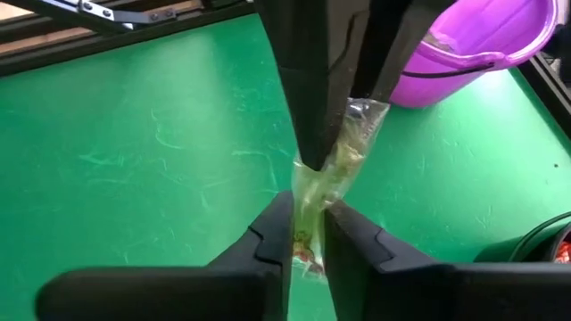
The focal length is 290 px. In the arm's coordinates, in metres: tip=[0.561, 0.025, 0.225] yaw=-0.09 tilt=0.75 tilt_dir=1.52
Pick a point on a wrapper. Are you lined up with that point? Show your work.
Wrapper: pixel (310, 204)
Going straight down, the gripper lands at: (311, 208)
Offset right in the image ≈ -0.001 m
Offset up in the image ≈ 0.001 m
Image right, in the arm's axes = (cos(yaw), sin(yaw)) = (cos(-0.09), sin(-0.09)) = (0.996, -0.090)
Image up, in the arm's axes = (-sin(yaw), cos(yaw)) = (0.090, 0.996)
Move = offset right × image right + offset up × image up = -0.001 × (0.996, -0.090) + 0.001 × (0.090, 0.996) = (-0.001, 0.001) m
Target = tip + move = (0.561, 0.025) + (-0.001, 0.001) = (0.560, 0.026) m
Length of the move = √((-0.001)² + 0.001²) = 0.001 m
Lined up (within 0.02 m)? 0.001 < 0.02, so yes
